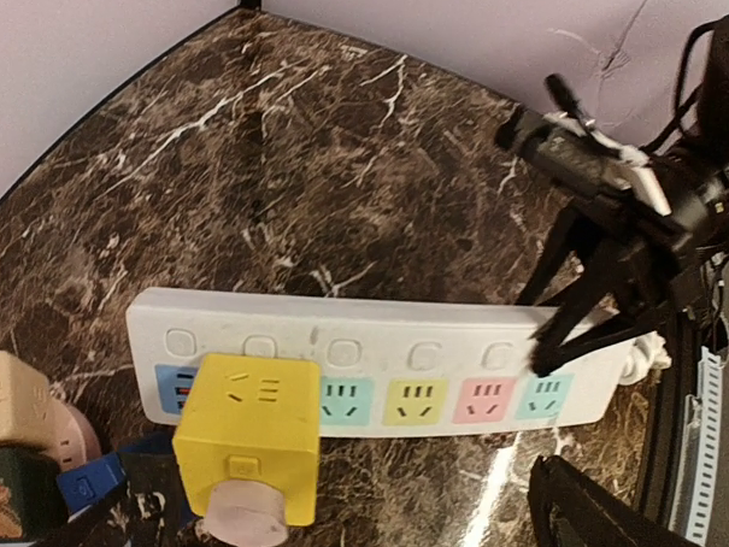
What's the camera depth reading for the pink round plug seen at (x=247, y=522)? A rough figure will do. 0.12 m
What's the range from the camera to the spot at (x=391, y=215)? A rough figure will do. 0.39 m
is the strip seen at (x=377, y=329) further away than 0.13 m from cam yes
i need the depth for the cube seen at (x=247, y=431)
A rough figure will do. 0.14 m
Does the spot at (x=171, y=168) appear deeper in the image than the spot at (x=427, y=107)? no
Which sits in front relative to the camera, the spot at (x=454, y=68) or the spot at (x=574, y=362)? the spot at (x=574, y=362)
